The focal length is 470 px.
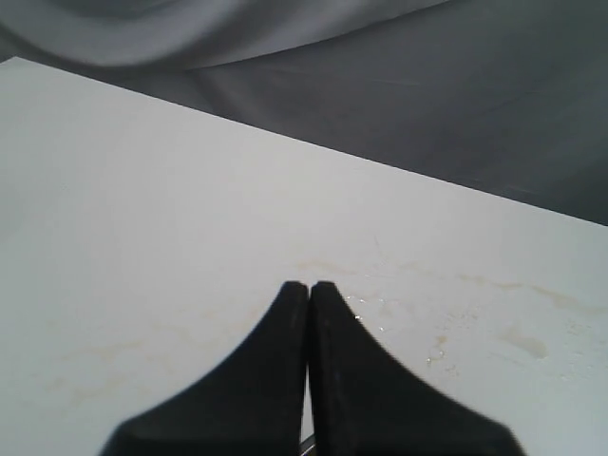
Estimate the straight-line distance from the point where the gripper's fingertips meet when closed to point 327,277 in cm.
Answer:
40.0

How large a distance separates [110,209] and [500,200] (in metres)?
0.502

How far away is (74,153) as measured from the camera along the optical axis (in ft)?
2.363

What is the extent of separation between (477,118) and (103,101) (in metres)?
0.794

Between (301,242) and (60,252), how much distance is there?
0.291 m

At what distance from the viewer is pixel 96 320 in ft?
1.620

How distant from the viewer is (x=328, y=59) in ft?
3.818

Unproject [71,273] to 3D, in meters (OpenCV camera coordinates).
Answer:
(-0.266, 0.074, 0.543)

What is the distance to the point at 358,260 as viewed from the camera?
533 millimetres

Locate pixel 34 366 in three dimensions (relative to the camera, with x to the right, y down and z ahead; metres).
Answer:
(-0.260, 0.153, 0.458)

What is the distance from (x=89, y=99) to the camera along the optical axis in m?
0.839

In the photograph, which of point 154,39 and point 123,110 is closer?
point 123,110

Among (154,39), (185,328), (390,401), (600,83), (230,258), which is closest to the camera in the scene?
(390,401)

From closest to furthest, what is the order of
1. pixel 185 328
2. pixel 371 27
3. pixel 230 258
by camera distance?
pixel 185 328 < pixel 230 258 < pixel 371 27

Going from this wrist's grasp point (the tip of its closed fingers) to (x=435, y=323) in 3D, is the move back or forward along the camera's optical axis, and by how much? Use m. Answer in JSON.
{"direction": "forward", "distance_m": 0.349}

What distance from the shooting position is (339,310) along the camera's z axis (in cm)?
9.9

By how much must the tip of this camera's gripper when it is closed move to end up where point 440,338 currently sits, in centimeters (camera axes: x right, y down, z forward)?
(13.1, 9.2, 33.7)

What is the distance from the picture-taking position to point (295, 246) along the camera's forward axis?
1.818 feet

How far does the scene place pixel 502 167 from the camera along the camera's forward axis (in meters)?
1.124

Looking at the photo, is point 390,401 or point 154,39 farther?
point 154,39

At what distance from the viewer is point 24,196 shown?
65.0 cm

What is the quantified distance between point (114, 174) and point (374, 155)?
2.498 feet

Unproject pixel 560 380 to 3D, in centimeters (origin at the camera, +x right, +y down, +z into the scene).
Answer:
(22.8, 15.3, 42.0)

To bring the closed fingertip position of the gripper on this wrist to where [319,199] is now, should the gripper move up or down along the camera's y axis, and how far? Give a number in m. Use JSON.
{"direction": "up", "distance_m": 0.047}

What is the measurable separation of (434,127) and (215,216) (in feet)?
2.377

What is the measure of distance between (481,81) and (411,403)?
42.40 inches

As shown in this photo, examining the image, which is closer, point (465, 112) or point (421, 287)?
point (421, 287)
